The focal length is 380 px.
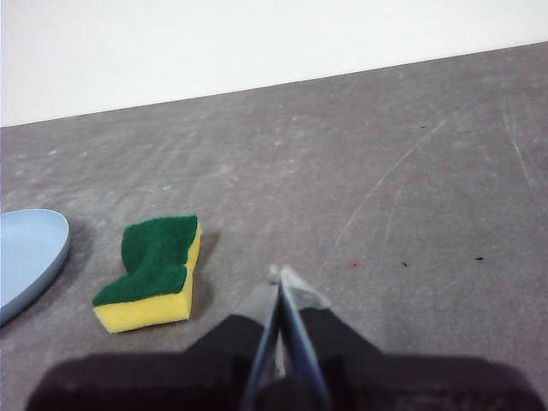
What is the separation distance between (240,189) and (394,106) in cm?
27.2

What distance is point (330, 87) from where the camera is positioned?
0.689 metres

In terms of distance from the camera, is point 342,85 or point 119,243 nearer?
point 119,243

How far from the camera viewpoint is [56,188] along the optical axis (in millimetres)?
542

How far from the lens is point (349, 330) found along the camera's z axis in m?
0.090

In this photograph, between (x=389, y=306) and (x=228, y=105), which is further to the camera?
(x=228, y=105)

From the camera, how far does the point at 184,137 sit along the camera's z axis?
620mm

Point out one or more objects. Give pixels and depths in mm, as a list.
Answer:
- sponge (155, 272): 291 mm
- plate (30, 257): 397 mm

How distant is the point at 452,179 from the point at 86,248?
0.376 metres

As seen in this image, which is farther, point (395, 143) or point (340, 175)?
point (395, 143)

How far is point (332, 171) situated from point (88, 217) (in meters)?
0.291

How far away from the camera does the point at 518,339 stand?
230 mm

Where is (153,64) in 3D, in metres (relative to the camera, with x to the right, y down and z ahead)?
(-0.254, -0.280, 0.776)

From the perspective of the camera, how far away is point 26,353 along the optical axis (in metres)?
0.294

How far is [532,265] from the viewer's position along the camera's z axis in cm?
27.4

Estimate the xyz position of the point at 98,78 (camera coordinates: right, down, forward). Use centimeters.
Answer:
(-37.7, -26.2, 80.4)

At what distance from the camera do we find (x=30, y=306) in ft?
1.112

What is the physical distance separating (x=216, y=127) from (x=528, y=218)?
0.462 meters
